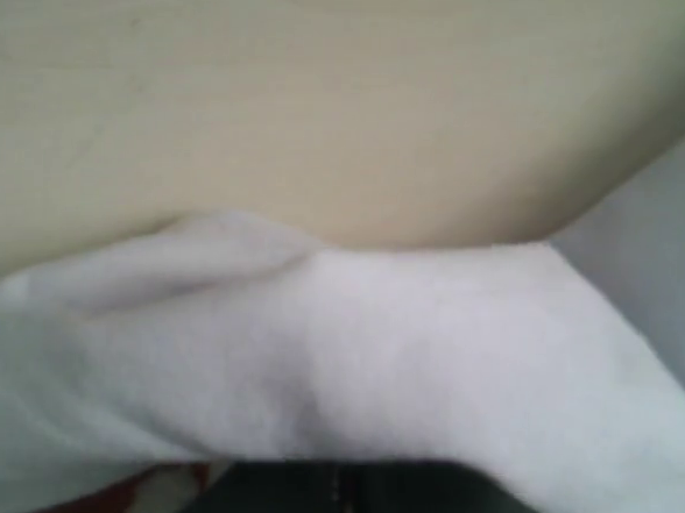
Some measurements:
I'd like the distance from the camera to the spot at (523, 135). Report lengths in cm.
It's roughly 14 cm from the lens.
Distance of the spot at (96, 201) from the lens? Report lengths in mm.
The depth is 141 mm.
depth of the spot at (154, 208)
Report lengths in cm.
I'd estimate 14 cm.
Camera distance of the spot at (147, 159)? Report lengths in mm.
About 138 mm from the camera.
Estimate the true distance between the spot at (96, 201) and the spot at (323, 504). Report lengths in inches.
4 in or so.
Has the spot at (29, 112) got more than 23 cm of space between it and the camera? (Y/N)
N
